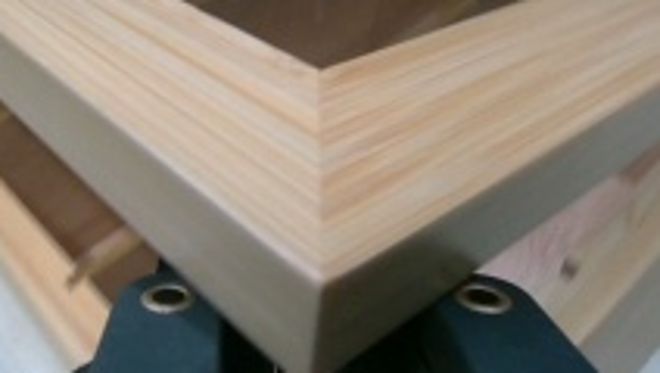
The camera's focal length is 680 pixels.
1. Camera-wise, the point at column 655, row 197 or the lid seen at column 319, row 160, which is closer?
the lid seen at column 319, row 160
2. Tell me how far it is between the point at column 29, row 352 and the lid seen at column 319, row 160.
18.5cm
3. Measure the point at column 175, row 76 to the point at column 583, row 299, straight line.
7.8cm
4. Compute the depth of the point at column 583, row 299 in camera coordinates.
12.0cm
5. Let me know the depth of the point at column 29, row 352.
21.7cm
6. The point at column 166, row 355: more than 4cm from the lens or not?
yes
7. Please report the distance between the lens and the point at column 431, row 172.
7.2cm
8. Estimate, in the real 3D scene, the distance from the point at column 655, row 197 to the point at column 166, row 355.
11.6cm
